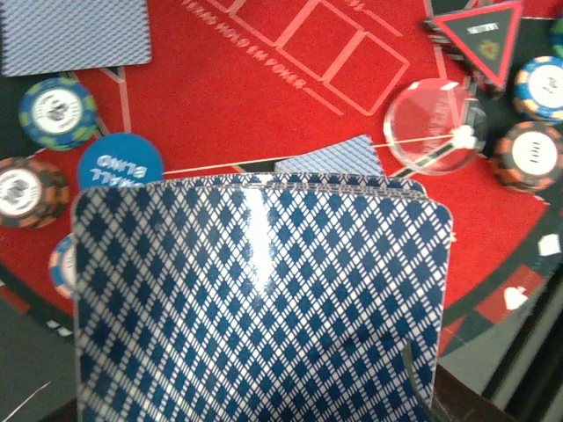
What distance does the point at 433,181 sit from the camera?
0.714 feet

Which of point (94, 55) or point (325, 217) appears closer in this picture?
point (325, 217)

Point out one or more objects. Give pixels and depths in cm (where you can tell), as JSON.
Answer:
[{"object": "black triangle marker", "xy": [478, 31], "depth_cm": 21.8}, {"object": "clear disc", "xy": [431, 122]}]

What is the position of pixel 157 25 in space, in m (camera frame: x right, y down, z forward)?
(-0.079, -0.118, 0.215)

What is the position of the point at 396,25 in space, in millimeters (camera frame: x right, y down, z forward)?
(75, -124, 225)

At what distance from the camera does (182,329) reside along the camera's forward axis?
0.05 metres

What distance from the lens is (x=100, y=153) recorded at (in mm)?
202

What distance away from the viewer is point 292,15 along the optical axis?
22.1cm

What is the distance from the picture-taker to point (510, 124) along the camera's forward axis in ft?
0.73

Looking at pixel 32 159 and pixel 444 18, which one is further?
pixel 444 18

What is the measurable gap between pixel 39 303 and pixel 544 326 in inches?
12.10

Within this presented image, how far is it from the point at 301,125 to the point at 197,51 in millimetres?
80

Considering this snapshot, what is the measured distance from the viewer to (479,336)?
8.36 inches

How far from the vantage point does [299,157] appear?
21.2 centimetres

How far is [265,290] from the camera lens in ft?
0.18

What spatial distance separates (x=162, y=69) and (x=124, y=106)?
3.3 centimetres

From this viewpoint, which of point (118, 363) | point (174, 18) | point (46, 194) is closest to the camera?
point (118, 363)

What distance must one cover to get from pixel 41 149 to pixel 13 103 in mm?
33
